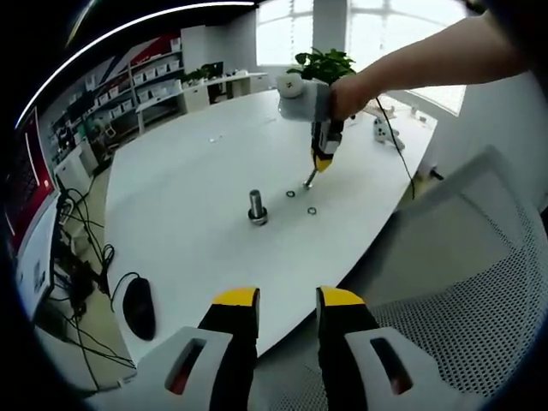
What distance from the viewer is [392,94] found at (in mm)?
1918

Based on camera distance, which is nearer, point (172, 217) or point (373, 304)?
point (373, 304)

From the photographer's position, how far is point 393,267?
265 mm

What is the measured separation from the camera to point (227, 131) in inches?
25.24

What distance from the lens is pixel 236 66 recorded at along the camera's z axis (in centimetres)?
371.7

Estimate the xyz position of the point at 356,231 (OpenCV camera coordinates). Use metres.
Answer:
(0.135, 0.043, 0.322)

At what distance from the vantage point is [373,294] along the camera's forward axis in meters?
0.24

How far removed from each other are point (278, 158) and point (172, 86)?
333.9 cm

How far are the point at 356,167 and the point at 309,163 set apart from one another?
0.13m

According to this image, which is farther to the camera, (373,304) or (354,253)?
(354,253)

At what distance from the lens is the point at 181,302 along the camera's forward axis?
226 mm

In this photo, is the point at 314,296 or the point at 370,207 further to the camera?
the point at 370,207

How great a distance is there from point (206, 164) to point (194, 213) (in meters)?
0.19

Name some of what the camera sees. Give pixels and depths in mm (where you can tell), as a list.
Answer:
- threaded stud (257,206): 307 mm
- white table (180,205): 368 mm
- black mouse (139,308)

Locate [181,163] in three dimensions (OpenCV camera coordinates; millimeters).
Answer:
(-328, -141, 494)

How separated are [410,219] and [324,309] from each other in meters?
0.37

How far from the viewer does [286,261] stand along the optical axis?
0.28 metres

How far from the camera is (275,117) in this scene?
2.400ft
